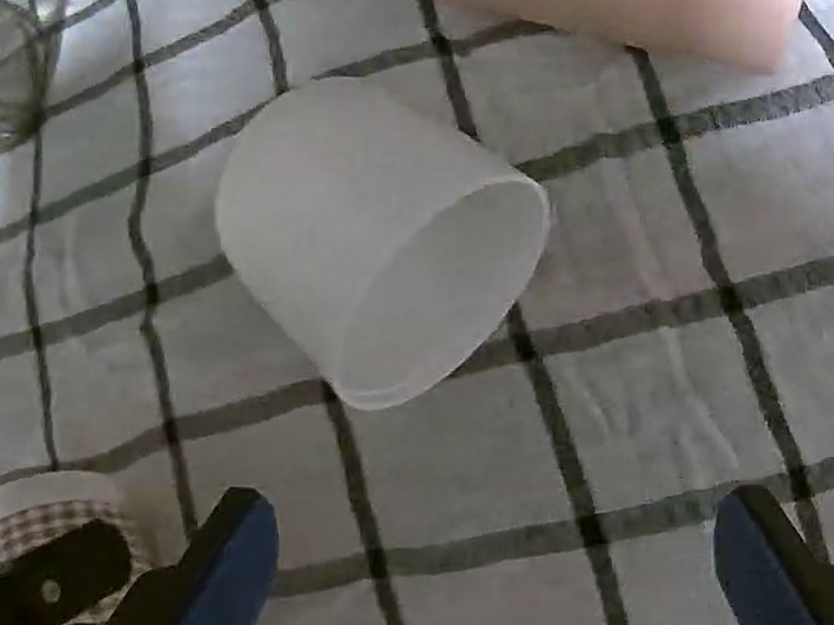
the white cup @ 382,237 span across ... 83 mm.
